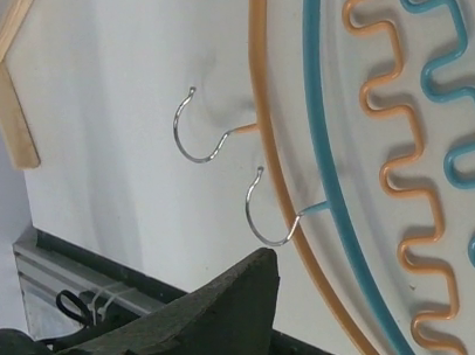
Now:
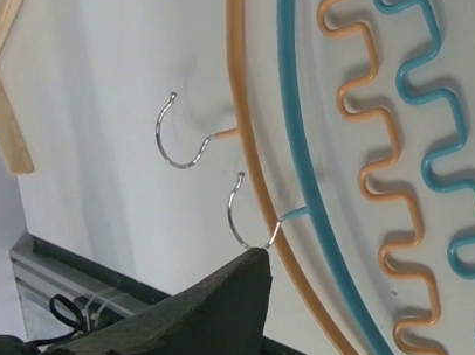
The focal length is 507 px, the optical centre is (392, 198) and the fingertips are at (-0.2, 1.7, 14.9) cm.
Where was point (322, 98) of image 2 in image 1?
[344, 95]
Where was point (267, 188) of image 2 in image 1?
[285, 183]
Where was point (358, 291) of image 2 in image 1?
[377, 286]
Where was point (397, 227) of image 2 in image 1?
[417, 222]
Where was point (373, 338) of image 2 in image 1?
[391, 331]
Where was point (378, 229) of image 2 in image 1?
[398, 224]
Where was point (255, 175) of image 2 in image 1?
[274, 170]
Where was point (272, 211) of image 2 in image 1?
[290, 206]
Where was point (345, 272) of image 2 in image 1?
[364, 266]
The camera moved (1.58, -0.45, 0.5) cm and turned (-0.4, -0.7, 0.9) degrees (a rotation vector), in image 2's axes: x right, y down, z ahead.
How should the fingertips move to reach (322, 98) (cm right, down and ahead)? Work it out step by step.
Match in image 1: (344, 95)
Lens distortion: small
Without the rotation = (344, 95) rotated by (0.4, 0.7, -0.9) degrees = (349, 92)
Parallax in x = 349 - 322 = 27 px
Pixels from centre = 349 - 392 = -43 px
Depth = (focal length * move right - pixels from centre * move ahead) / parallax = (507 * 1.58 - (-43) * 0.5) / 27 = (801.06 - (-21.5)) / 27 = 822.56 / 27 = 30.5 cm
Right of the camera = (x - centre x) * depth / focal length = (322 - 392) * 30.5 / 507 = -4.2 cm
Down from the camera = (y - centre y) * depth / focal length = (98 - 198) * 30.5 / 507 = -6.0 cm
Offset = (right, down, depth) - fingertips = (-4.2, -6.0, 30.5) - (-0.2, 1.7, 14.9) = (-4.0, -7.7, 15.6) cm
Between the fingers? no
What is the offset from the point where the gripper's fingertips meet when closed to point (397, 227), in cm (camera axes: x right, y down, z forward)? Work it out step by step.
Match in image 1: (417, 222)
Lens distortion: small
Without the rotation = (417, 222) rotated by (0.4, 0.7, -0.9) degrees = (424, 218)
Parallax in x = 424 - 397 = 27 px
Pixels from centre = 424 - 392 = 32 px
Depth = (focal length * move right - pixels from centre * move ahead) / parallax = (507 * 1.58 - 32 * 0.5) / 27 = (801.06 - 16) / 27 = 785.06 / 27 = 29.1 cm
Right of the camera = (x - centre x) * depth / focal length = (397 - 392) * 29.1 / 507 = 0.3 cm
Down from the camera = (y - centre y) * depth / focal length = (227 - 198) * 29.1 / 507 = 1.7 cm
Offset = (right, down, depth) - fingertips = (0.3, 1.7, 29.1) - (-0.2, 1.7, 14.9) = (0.5, 0.0, 14.2) cm
Between the fingers? no
